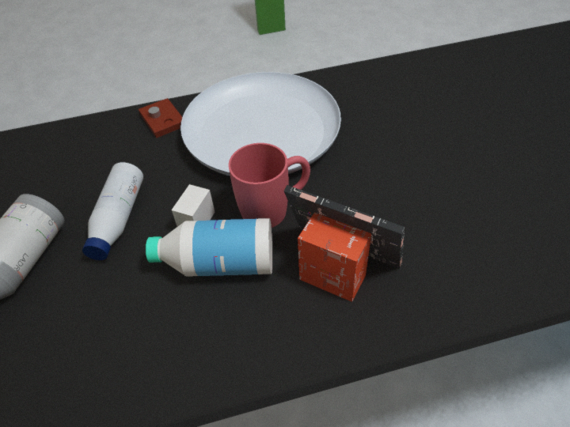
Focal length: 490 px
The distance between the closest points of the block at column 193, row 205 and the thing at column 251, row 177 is 32 mm.
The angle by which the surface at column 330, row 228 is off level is 0 deg.
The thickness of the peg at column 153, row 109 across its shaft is 17 mm.
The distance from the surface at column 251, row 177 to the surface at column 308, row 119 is 176 mm.
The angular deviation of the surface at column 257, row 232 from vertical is 84 deg.
